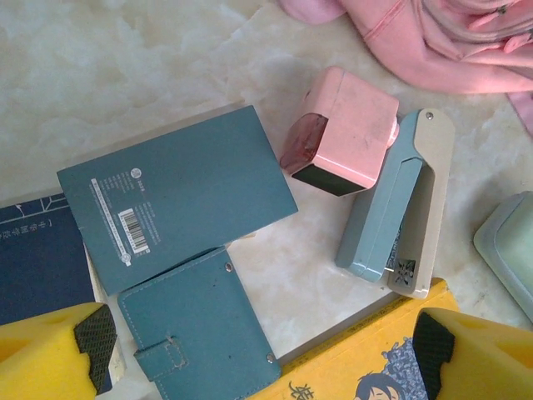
Suppose this picture is shown in a mirrored, selfie-style preview. Does the teal snap wallet appear on the left or right side of the grey-blue stapler? Answer: right
If the grey-blue stapler should be pushed away from the teal snap wallet, do the fingers go on its left or right side in the camera image? Answer: left
Scanning the photo from its right edge to its left, does the centre come before or after the teal notebook? Answer: before
In the camera image, if the gripper moves a little to the right, is it moving toward or away from the teal notebook? Answer: away from
